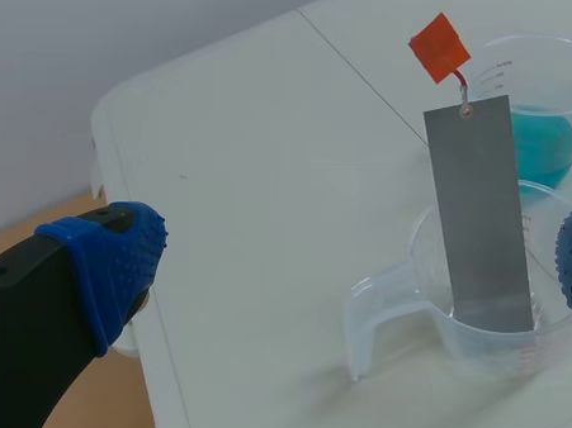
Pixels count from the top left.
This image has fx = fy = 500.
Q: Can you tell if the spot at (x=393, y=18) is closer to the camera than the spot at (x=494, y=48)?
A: Nope
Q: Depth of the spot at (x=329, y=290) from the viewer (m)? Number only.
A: 0.350
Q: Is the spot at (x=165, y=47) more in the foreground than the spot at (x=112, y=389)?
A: Nope
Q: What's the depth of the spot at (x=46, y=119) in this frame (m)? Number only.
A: 0.727
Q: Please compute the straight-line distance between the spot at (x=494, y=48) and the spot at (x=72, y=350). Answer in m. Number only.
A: 0.367
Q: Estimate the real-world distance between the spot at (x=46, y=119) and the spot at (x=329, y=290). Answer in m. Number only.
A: 0.562
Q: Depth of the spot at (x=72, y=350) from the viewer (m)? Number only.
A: 0.090
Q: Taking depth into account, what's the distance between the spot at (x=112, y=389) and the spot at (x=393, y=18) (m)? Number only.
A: 0.528
